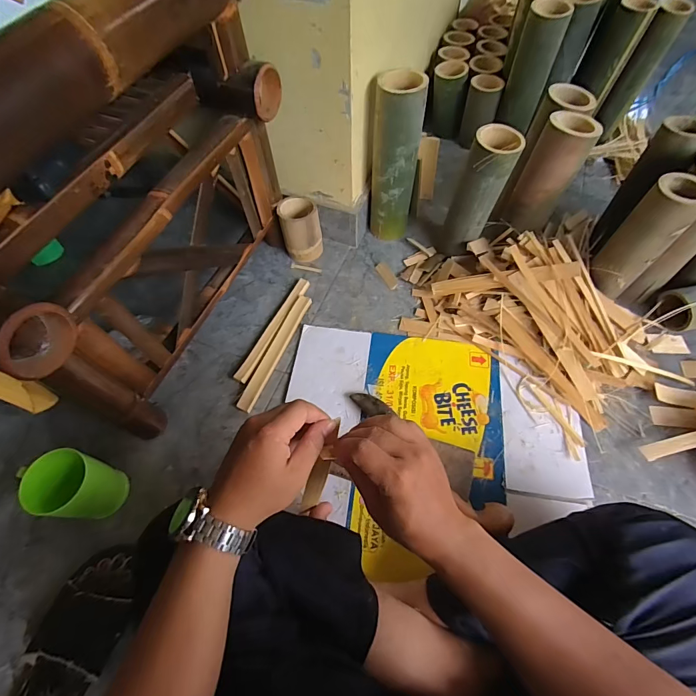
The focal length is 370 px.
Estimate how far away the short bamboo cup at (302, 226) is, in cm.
84.7
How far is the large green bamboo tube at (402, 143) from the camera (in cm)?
79.6
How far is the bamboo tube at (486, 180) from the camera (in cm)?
75.3
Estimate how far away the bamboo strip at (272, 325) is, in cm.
78.3
